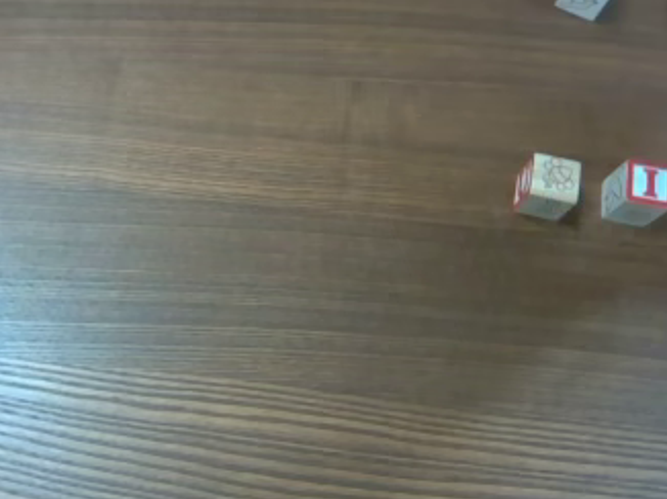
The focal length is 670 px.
Prompt: open gripper how much for the pale cube near x=547, y=195? Answer in centimetres.
Response: 3.5 cm.

Prompt: Depth of the pale cube near x=547, y=195 from the viewer? Answer in centimetres.
Response: 40.9 cm.

